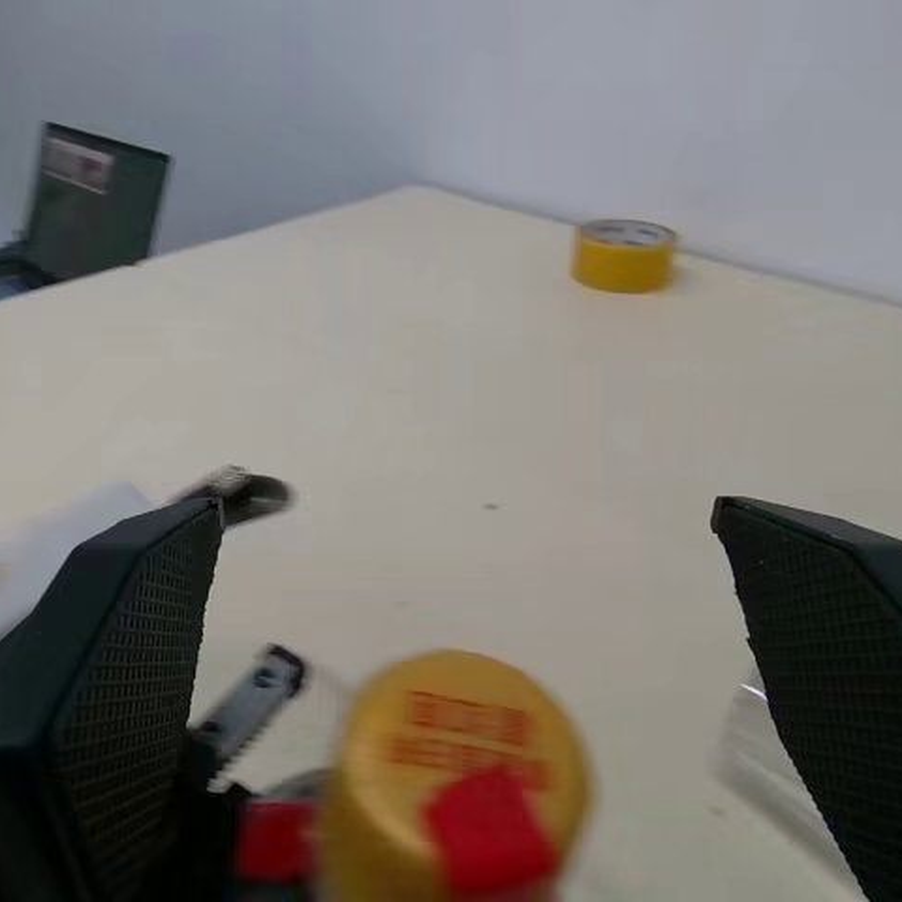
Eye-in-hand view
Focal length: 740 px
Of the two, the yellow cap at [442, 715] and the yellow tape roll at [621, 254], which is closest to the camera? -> the yellow cap
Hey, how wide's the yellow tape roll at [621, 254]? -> approx. 0.073 meters
